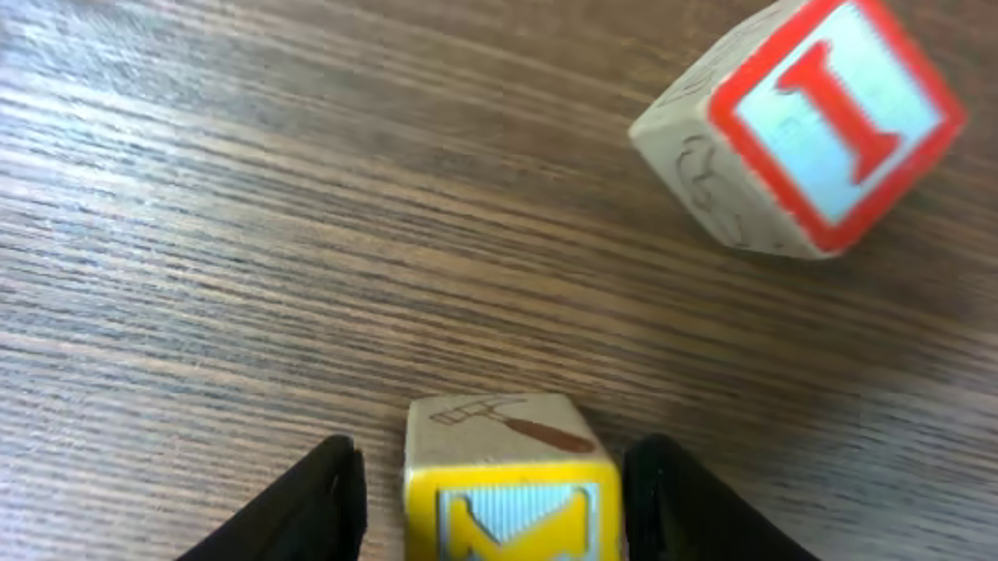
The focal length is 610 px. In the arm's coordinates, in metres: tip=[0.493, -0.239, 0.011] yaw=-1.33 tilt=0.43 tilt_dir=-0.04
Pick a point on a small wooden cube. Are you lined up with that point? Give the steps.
Small wooden cube: pixel (512, 491)
Where the gripper would land: (498, 467)
Error right in the picture ≈ 0.000 m
Error up in the picture ≈ 0.002 m
Picture right, in the arm's axes = (cos(yaw), sin(yaw)) = (cos(-1.33), sin(-1.33)) = (0.238, -0.971)
Picture up, in the arm's axes = (-sin(yaw), cos(yaw)) = (0.971, 0.238)
Move = error right * picture right + error up * picture up = 0.000 * (0.238, -0.971) + 0.002 * (0.971, 0.238) = (0.002, 0.000) m
New position = tip + move = (0.493, -0.239) + (0.002, 0.000) = (0.495, -0.239) m
Distance to move = sqrt(0.002^2 + 0.000^2) = 0.002 m
Lined up (within 0.02 m)? 0.002 < 0.02, so yes
